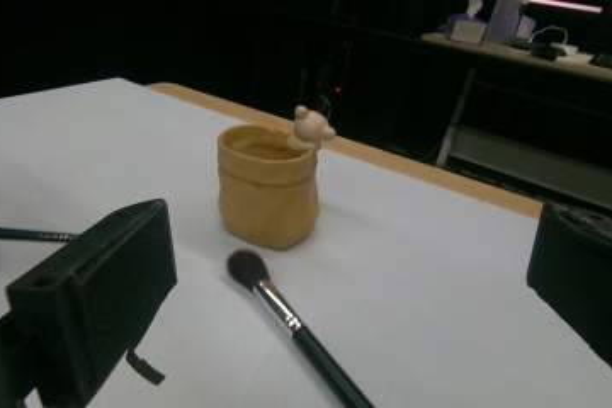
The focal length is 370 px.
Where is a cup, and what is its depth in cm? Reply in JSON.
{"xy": [267, 172], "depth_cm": 26.1}
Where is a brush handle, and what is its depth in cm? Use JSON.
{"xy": [342, 386], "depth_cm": 19.2}
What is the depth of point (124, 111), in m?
0.51
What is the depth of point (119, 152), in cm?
41.0
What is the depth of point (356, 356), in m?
0.22
